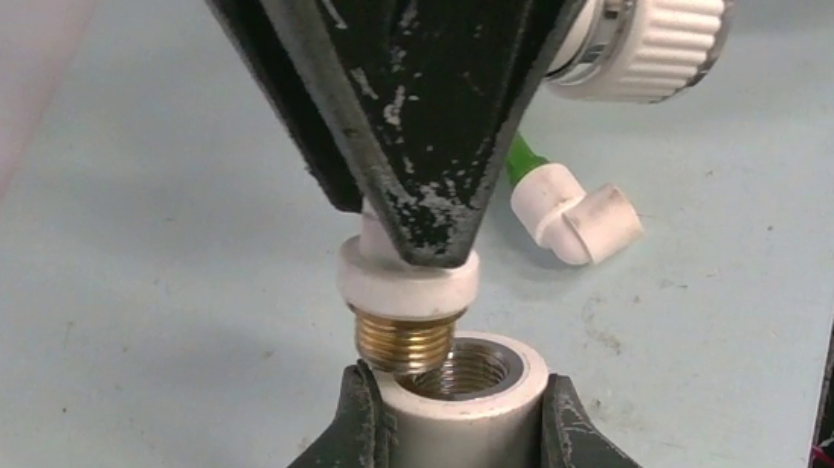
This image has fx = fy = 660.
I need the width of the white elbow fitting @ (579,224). 46 mm
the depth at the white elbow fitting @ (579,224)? 331 mm
